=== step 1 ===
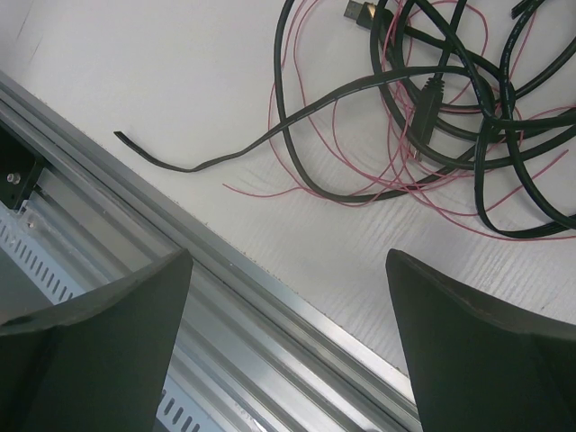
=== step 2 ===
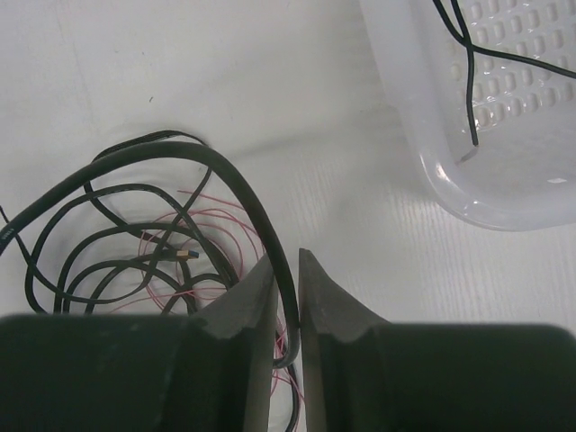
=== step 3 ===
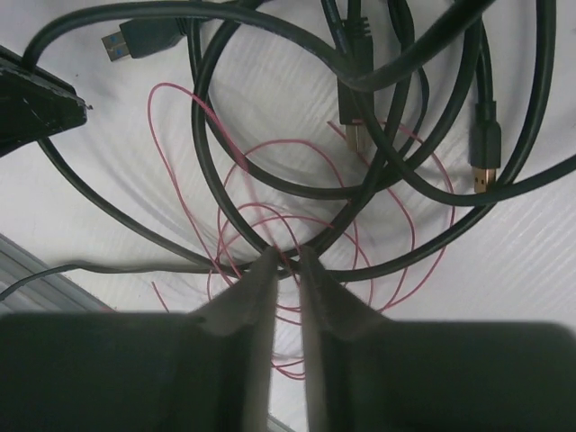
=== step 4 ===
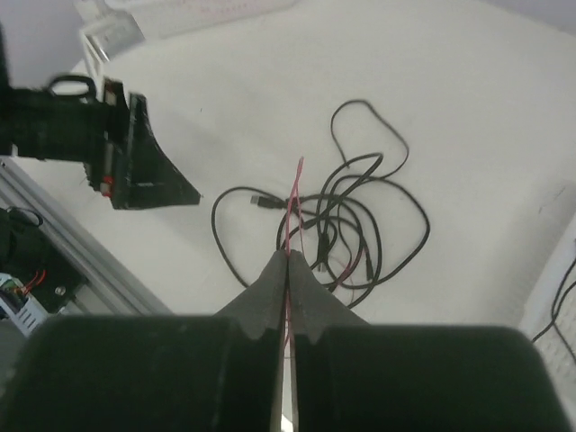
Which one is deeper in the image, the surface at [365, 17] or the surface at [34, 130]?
The surface at [365, 17].
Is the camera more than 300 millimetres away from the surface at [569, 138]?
Yes.
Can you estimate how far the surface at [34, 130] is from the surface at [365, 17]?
About 577 millimetres.
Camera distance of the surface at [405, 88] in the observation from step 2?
About 140 millimetres.
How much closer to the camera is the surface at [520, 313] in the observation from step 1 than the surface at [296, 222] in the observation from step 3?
103 millimetres.
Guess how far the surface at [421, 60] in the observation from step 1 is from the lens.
About 250 millimetres.
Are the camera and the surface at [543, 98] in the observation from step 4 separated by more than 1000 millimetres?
No.
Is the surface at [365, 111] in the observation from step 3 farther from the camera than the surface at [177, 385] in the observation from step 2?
Yes.
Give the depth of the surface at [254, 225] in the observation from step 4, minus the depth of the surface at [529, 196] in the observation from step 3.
358 millimetres.
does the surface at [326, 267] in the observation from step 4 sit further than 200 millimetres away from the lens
Yes.
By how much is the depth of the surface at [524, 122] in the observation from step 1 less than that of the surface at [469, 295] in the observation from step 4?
265 millimetres.
